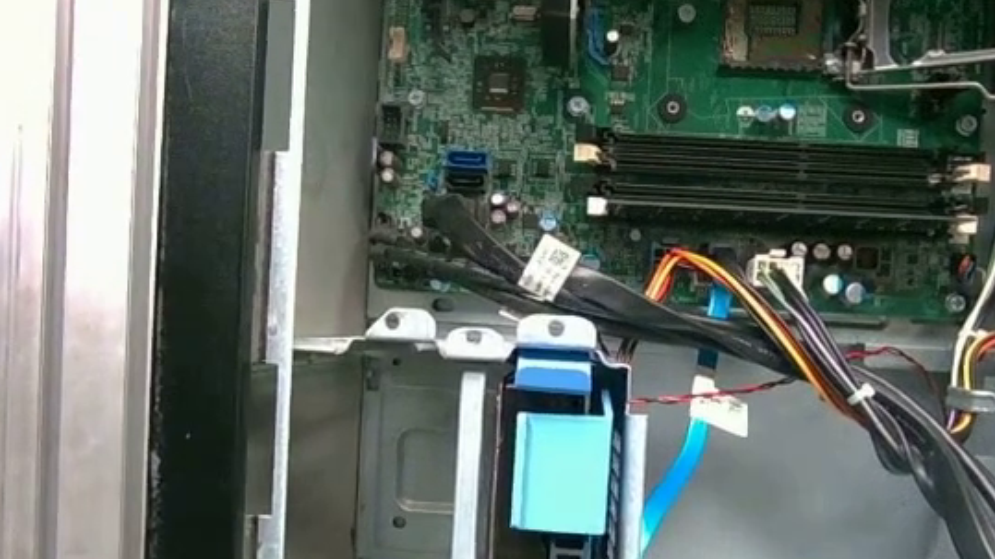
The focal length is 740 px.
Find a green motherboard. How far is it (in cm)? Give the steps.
Position in the image: (713, 17)
Endpoints: (383, 72), (981, 115)
Apparent span = sqrt((981 - 383)^2 + (115 - 72)^2) = 600 px
Real span ≈ 24.3 cm
Depth = focal length * real span / apparent span = 740 * 24.3 / 600 = 30.0 cm
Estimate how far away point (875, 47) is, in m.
0.287
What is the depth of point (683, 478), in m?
0.249
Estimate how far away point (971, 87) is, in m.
0.278
